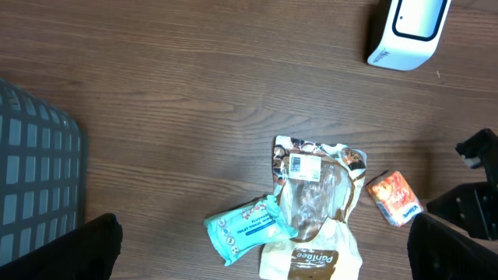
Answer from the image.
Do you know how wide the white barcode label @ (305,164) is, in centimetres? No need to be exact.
5 cm
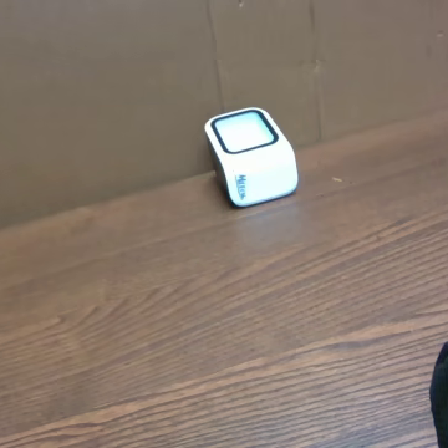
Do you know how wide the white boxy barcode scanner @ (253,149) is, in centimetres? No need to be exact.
9 cm
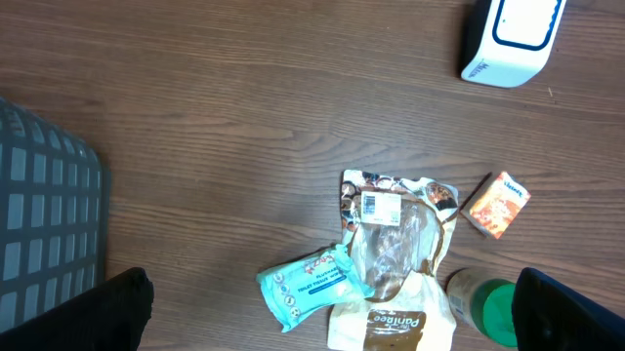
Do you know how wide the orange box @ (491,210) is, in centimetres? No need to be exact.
5 cm
